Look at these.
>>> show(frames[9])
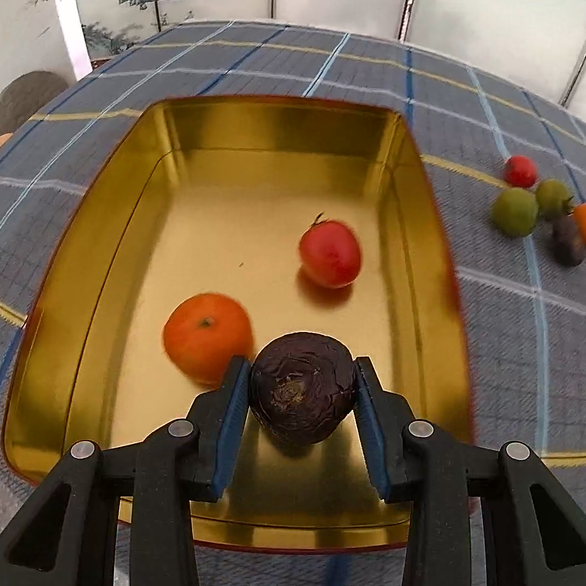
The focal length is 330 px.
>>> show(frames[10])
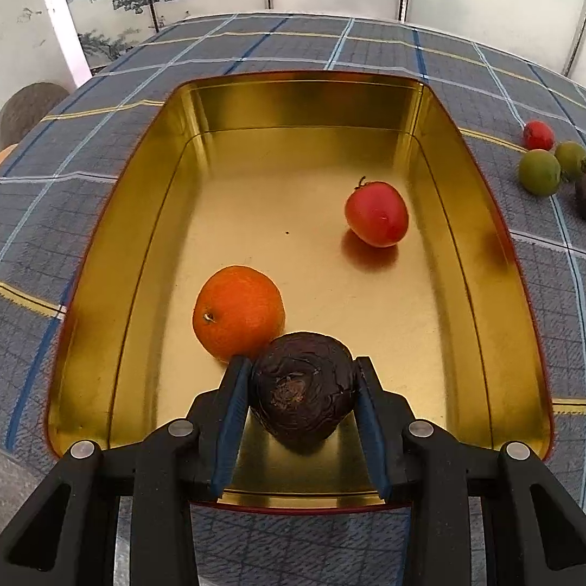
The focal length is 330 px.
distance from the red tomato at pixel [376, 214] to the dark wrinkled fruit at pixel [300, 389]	3.7 inches
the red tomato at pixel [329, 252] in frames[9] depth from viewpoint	6.3 inches
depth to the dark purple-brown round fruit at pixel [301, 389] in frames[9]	4.0 inches
